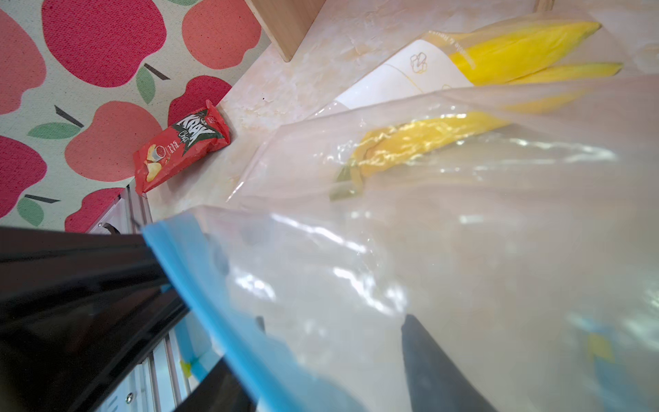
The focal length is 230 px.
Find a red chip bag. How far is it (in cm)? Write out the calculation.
Position in the image: (200, 135)
Endpoints: (135, 170), (223, 119)
Apparent span = √((223 − 135)² + (170 − 119)²) = 102 px
True span ≈ 19.1 cm
Distance from the camera = focal length × true span / apparent span = 230 × 19.1 / 102 = 43.1 cm
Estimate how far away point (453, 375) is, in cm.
6.6
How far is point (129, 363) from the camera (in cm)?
7.7
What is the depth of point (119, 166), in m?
0.532
